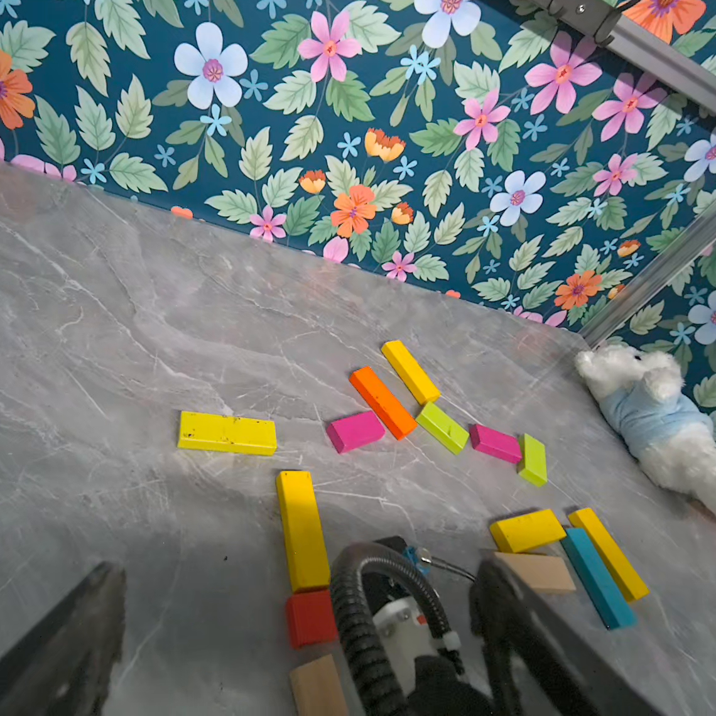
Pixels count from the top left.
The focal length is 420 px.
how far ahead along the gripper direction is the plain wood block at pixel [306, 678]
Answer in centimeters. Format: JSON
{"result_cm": 9.4}
